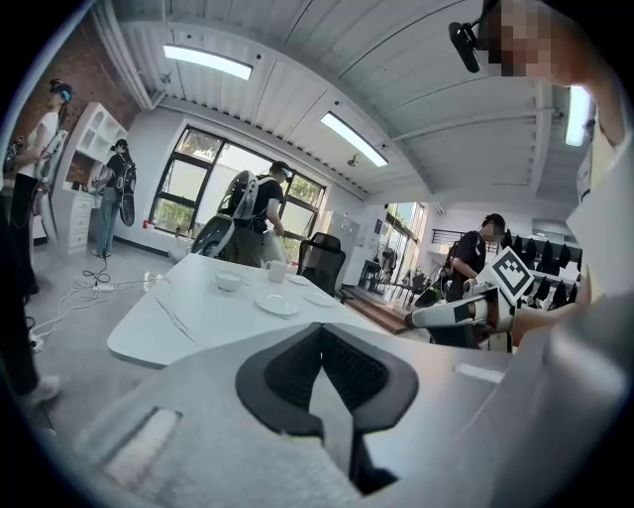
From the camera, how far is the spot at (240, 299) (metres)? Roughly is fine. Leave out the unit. 0.42
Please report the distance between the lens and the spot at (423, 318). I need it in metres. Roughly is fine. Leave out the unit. 0.17
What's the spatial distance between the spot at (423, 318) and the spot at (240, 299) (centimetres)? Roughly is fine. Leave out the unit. 46
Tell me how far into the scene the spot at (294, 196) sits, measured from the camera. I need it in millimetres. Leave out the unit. 3455
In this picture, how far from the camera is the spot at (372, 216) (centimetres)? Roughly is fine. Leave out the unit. 448
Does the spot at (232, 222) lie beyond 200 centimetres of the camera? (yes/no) No.
